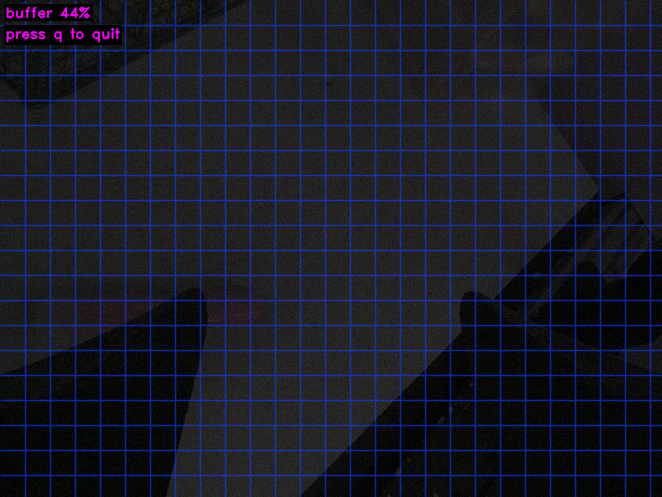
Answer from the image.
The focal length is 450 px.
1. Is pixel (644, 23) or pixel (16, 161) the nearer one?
Pixel (16, 161).
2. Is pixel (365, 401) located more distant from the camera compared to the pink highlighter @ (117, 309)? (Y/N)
Y.
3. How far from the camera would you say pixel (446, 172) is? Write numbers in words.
Eighteen inches.
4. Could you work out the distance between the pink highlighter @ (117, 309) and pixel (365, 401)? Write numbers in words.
Seven inches.
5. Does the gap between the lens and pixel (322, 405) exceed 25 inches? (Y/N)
N.
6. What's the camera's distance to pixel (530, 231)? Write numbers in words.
Nineteen inches.
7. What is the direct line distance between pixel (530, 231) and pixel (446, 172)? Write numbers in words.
Five inches.
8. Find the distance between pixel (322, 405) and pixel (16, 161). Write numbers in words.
Nine inches.
